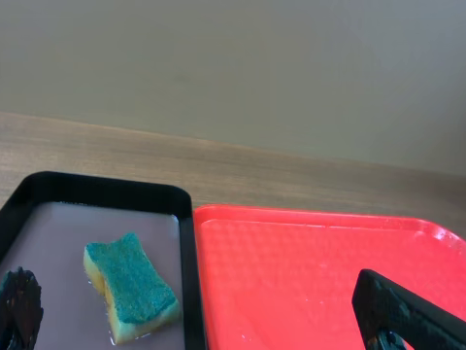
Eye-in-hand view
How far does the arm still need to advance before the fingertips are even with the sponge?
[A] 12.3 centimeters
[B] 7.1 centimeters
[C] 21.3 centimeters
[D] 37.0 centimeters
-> A
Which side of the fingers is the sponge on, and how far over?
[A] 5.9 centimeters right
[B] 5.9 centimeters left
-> B
